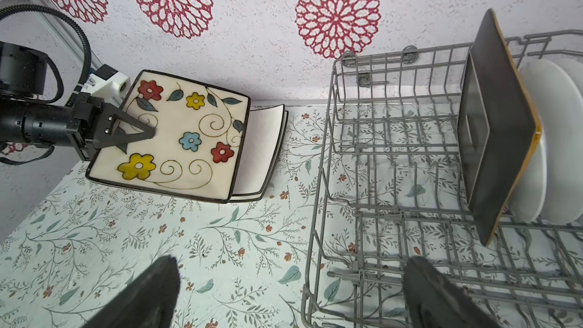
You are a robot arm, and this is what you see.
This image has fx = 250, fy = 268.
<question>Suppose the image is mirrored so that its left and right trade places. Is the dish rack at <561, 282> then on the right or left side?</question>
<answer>left</answer>
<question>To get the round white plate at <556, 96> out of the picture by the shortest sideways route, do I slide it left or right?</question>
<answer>right</answer>
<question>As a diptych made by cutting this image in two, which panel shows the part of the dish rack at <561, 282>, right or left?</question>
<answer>right</answer>
